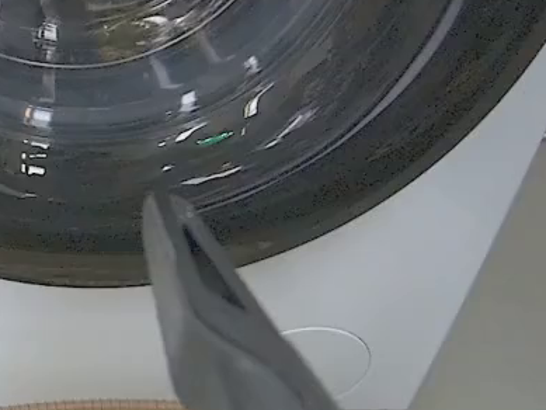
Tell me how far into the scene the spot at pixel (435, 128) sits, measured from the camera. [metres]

0.44

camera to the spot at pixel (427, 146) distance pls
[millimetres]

446

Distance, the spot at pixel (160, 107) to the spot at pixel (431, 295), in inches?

11

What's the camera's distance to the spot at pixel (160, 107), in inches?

18

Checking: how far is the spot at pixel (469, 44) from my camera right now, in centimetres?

41

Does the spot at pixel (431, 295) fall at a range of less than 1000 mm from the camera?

Yes.

